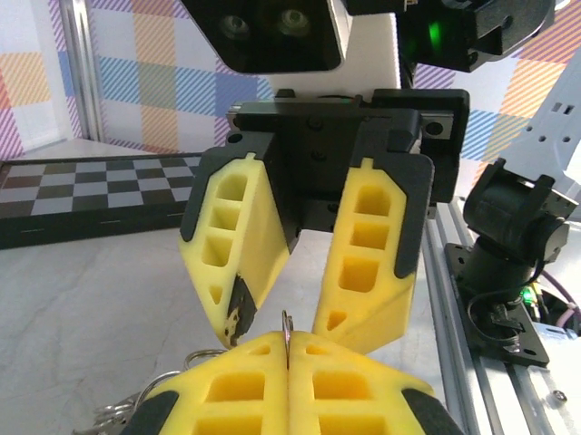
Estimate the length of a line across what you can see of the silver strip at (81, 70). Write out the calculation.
Real span ≈ 5.0 cm
Opposite edges: (71, 72), (96, 68)
Span in the image = √((96 - 71)² + (72 - 68)²) = 25 px
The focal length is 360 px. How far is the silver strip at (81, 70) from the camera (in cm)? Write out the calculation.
Distance from the camera = focal length · real span / span in the image = 360 · 5.0 / 25 = 72.0 cm
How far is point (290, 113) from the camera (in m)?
0.133
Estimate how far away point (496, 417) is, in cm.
27.9
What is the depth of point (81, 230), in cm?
42.5
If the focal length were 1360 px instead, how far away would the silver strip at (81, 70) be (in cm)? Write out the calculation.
Distance from the camera = focal length · real span / span in the image = 1360 · 5.0 / 25 = 272.0 cm
